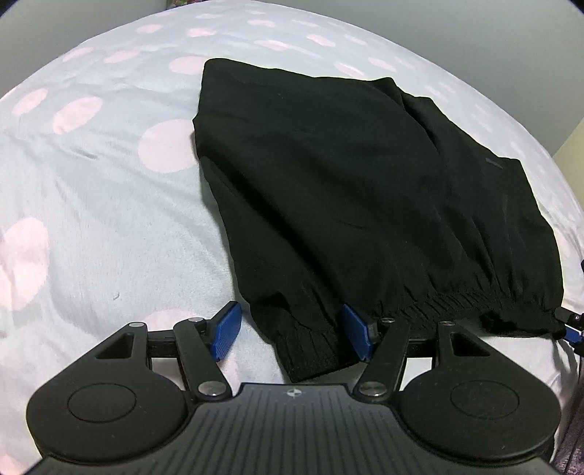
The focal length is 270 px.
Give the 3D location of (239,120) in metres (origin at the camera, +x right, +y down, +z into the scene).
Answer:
(-0.043, -0.102, 0.204)

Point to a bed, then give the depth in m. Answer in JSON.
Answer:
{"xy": [110, 205], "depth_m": 0.165}

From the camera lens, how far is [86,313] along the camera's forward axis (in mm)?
125

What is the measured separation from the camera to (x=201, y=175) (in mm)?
196

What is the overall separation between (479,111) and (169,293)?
828 millimetres

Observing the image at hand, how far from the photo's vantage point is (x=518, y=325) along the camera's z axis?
172mm

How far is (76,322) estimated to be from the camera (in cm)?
12.0

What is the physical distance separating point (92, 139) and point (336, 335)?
0.26 metres

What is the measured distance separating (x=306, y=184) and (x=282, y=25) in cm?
60.0

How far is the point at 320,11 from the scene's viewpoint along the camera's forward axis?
105.9 centimetres

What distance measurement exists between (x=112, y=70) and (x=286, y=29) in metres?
0.42

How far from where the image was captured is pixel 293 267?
0.516 feet

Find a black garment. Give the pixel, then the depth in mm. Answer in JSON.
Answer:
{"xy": [365, 190], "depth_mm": 191}

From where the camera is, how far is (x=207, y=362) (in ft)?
0.24

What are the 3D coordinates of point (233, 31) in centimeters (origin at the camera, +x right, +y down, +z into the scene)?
(-12.0, -42.9, 41.5)

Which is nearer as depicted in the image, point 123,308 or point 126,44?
point 123,308

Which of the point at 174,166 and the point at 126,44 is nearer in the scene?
the point at 174,166

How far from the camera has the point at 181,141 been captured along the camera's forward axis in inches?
8.36
